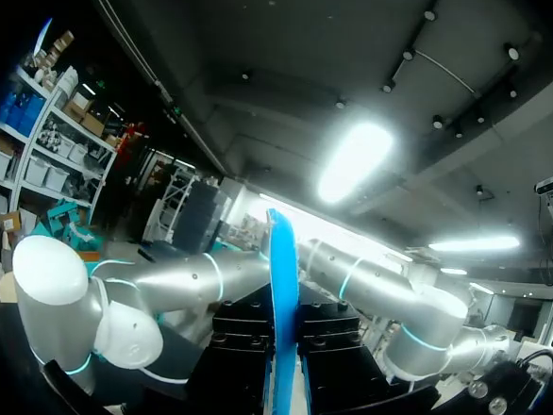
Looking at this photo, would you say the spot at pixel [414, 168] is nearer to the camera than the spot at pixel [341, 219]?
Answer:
Yes.
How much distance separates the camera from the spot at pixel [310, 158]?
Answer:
Approximately 4.02 metres.
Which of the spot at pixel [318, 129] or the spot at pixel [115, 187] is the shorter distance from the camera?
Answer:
The spot at pixel [115, 187].
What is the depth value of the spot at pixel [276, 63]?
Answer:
Approximately 2.14 metres.
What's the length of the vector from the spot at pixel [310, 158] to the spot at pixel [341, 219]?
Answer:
Approximately 2.33 metres.
